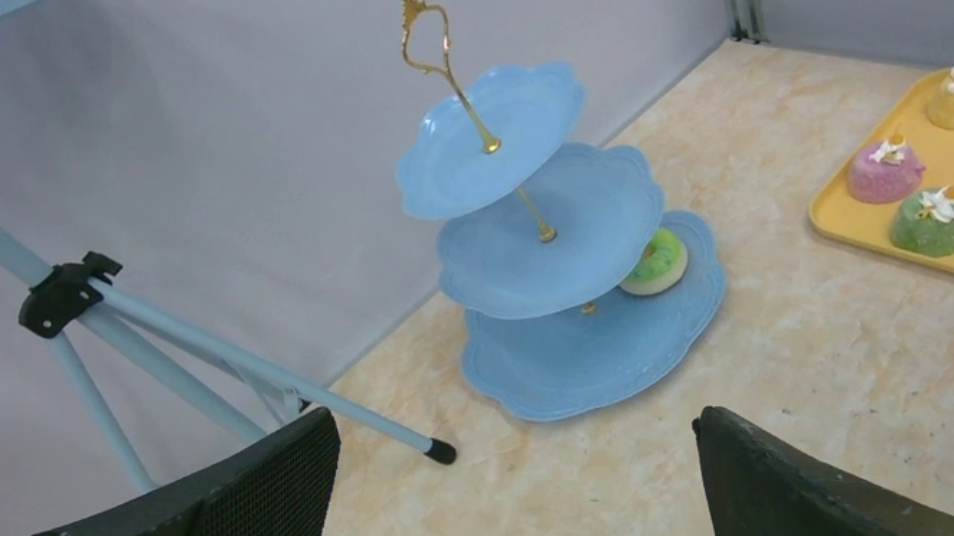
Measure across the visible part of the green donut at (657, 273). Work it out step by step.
True size ≈ 6.2 cm
Edge pixels: (641, 294), (678, 239)
Size in pixels = √((678 − 641)² + (294 − 239)²) = 66 px
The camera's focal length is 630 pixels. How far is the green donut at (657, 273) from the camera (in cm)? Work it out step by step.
Depth = focal length × true size / size in pixels = 630 × 6.2 / 66 = 59.2 cm
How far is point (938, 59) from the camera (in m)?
0.642
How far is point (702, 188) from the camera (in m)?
0.639
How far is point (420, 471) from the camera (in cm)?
57.5
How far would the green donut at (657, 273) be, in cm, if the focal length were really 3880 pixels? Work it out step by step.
Depth = focal length × true size / size in pixels = 3880 × 6.2 / 66 = 364.5 cm
